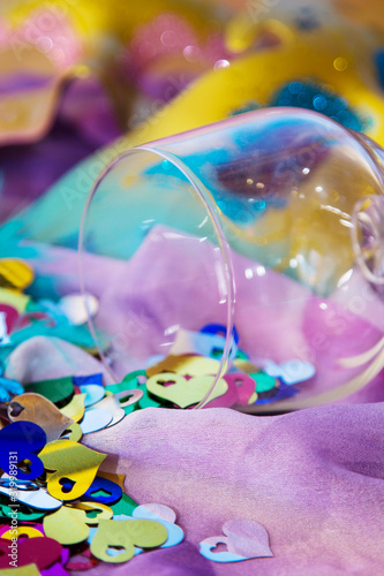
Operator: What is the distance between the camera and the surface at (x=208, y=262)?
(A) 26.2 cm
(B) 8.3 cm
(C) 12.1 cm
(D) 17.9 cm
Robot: A
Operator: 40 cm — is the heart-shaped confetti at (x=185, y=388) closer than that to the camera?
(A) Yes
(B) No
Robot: A
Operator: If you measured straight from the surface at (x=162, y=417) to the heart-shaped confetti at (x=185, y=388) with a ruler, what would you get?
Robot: 1.5 cm
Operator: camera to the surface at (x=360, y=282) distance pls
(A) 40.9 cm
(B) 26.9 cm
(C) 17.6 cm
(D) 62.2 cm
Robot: B
